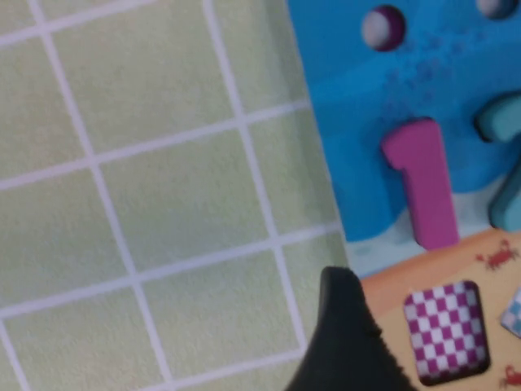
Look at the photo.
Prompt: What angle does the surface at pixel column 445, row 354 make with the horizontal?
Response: 1 deg

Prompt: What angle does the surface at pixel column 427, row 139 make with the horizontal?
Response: 6 deg

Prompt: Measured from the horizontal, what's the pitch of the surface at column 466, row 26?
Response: 1 deg

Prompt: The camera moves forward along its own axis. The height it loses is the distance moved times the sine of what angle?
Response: 79 deg

